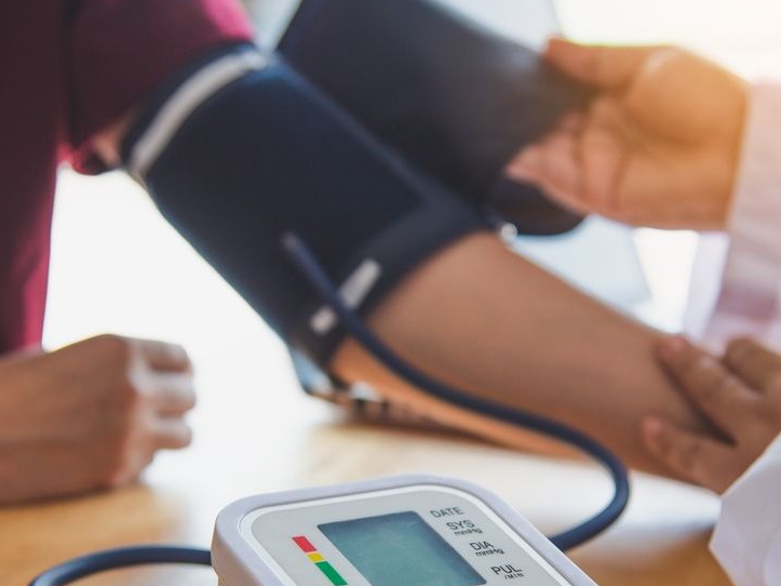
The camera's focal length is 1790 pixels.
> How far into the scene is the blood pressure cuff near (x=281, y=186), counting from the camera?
82.4 cm
